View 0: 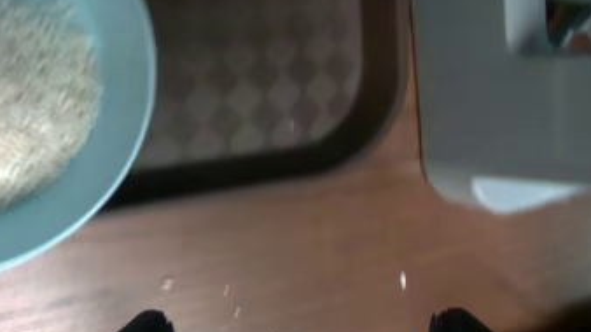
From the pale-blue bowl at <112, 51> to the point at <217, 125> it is 54 mm.
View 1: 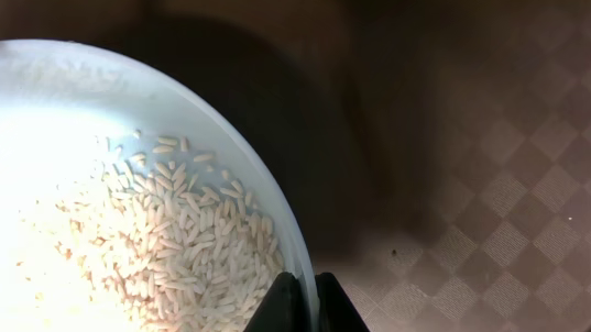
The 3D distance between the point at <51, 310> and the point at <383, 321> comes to 109 mm.
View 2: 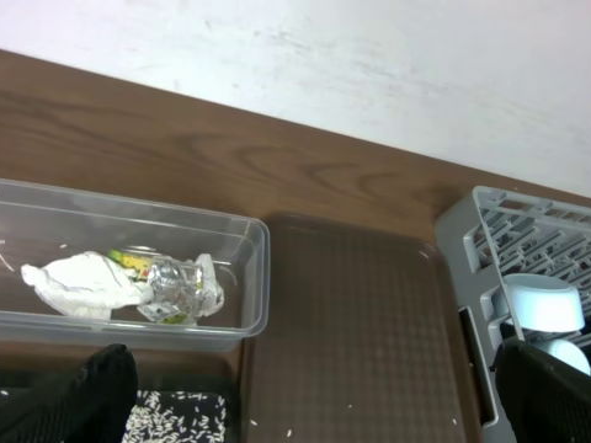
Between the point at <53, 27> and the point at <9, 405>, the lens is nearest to the point at <9, 405>.
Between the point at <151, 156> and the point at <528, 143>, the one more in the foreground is the point at <151, 156>.
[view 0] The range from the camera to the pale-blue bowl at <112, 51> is 190 mm.
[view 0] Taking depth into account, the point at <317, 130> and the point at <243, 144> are 33 mm apart.
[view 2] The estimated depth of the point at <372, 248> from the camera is 594 mm.
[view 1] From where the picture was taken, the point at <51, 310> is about 116 mm away.
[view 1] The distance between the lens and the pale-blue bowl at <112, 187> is 114 mm.
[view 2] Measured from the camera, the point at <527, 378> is 81 mm away.
